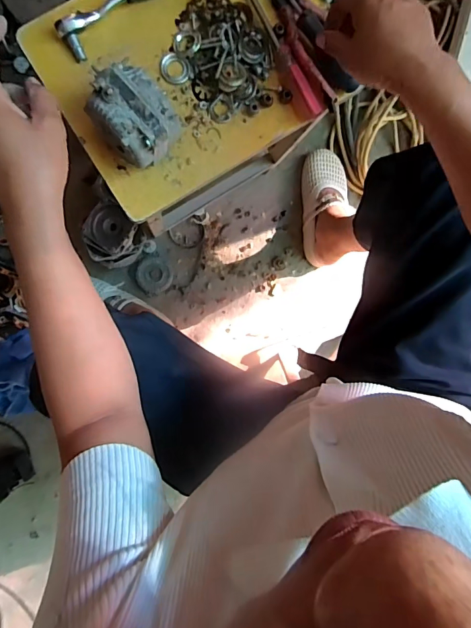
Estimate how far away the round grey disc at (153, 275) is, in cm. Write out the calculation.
Edges: (153, 254), (153, 295)
Physical size ~ 8.9 cm
Size in pixels = 295 - 254 = 41 px
Focal length ~ 410 px
Distance from the camera = focal length * physical size / size in pixels = 410 * 8.9 / 41 = 89.0 cm
